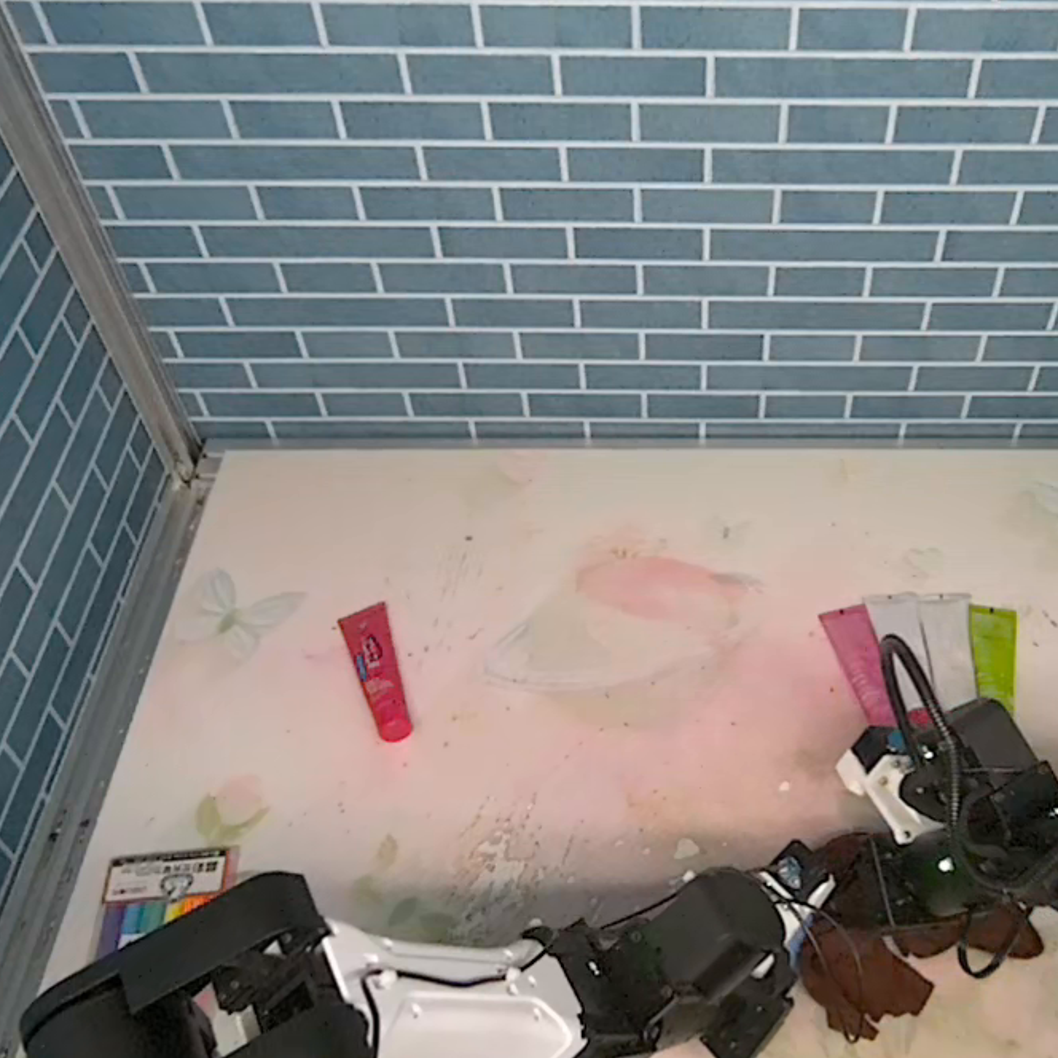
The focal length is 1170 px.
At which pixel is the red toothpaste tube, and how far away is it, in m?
(370, 638), 1.058 m
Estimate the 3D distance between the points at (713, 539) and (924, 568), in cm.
20.8
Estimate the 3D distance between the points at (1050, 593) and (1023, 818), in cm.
42.6
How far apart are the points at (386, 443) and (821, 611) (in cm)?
52.2
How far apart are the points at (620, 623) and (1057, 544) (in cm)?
44.1
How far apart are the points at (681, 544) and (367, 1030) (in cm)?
71.9
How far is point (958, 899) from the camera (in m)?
0.793
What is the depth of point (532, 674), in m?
1.054
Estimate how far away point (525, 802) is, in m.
0.974
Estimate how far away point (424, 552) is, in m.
1.147
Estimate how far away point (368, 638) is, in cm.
105.8
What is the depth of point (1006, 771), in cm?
74.9
